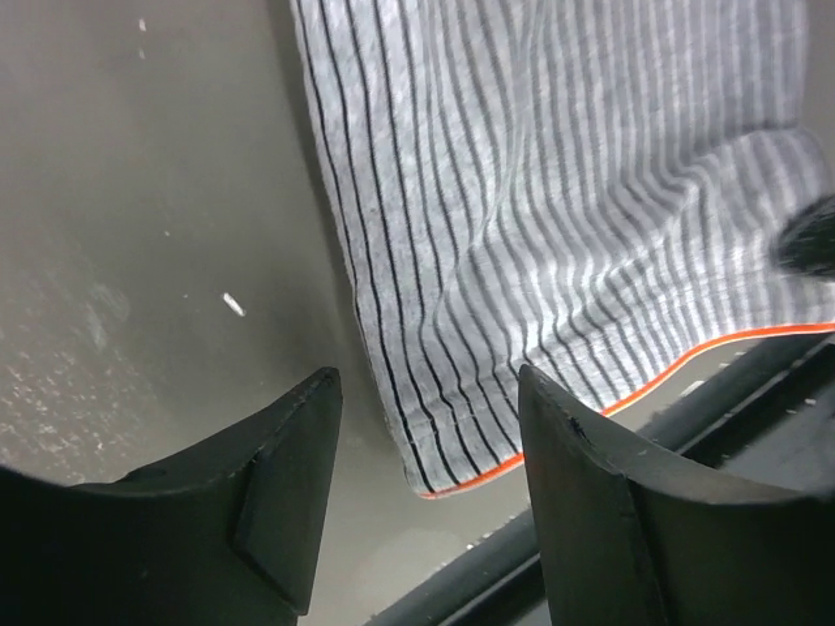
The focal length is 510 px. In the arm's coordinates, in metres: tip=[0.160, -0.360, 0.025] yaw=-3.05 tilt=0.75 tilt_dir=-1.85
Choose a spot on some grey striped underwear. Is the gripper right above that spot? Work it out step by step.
Grey striped underwear: pixel (566, 181)
Going straight down, the gripper lands at: (418, 370)
Gap right in the image ≈ 0.050 m
Gap up in the image ≈ 0.058 m
Image right, in the arm's axes = (cos(yaw), sin(yaw)) = (cos(-3.05), sin(-3.05)) = (-0.996, -0.091)
Image up, in the arm's axes = (-sin(yaw), cos(yaw)) = (0.091, -0.996)
Move = gap right · image right + gap up · image up = 0.050 · (-0.996, -0.091) + 0.058 · (0.091, -0.996) = (-0.045, -0.062) m
Target = tip + move = (0.160, -0.360) + (-0.045, -0.062) = (0.115, -0.422) m
Distance to move = √((-0.045)² + (-0.062)²) = 0.077 m
Lined up (within 0.02 m)? 0.077 ≥ 0.02, so no
